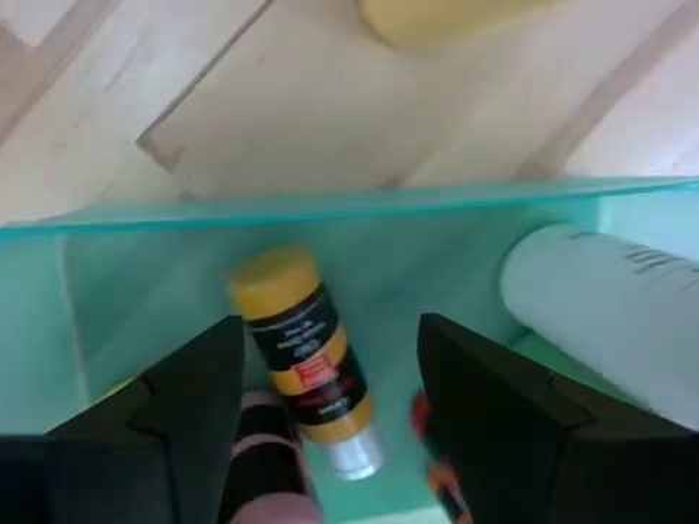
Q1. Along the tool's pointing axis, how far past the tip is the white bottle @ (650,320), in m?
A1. Estimated 0.031 metres.

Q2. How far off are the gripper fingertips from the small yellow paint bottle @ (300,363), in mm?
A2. 67 millimetres in a straight line.

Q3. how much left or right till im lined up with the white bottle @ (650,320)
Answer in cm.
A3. 9.6 centimetres right or so.

